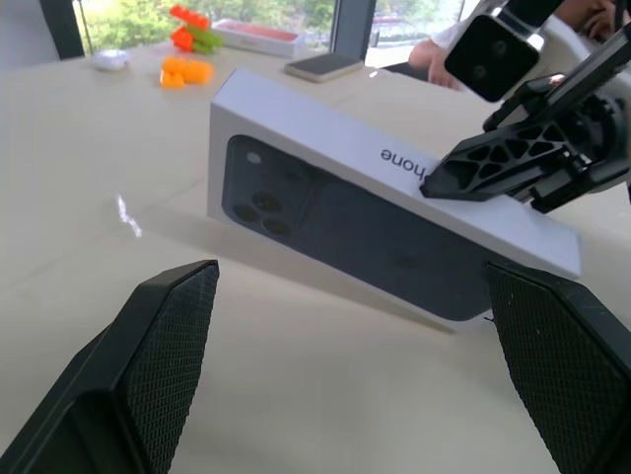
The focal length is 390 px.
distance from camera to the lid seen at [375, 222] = 19.4cm
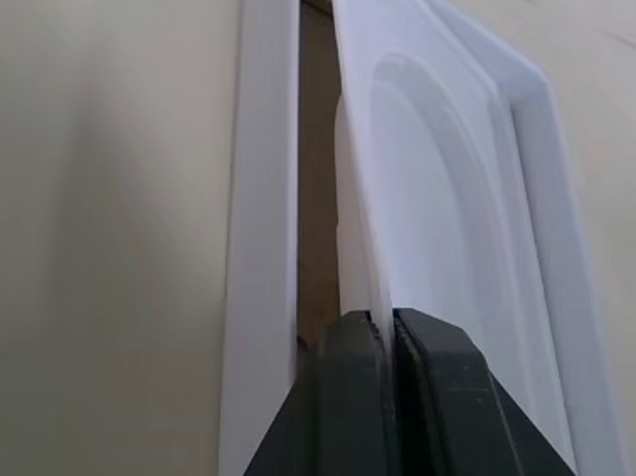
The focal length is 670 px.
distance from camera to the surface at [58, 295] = 9.6cm
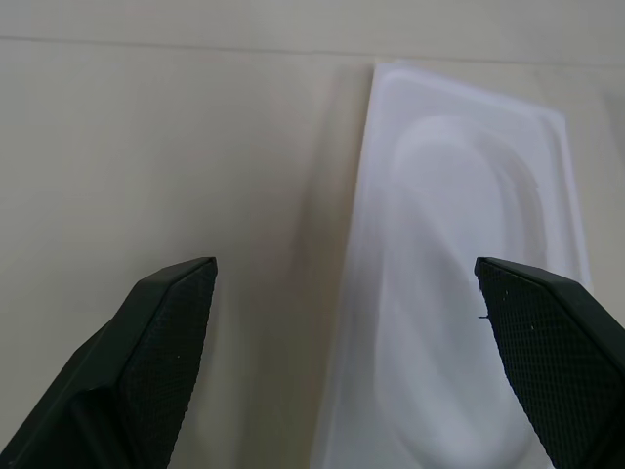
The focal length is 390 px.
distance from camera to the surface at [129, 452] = 6.0cm
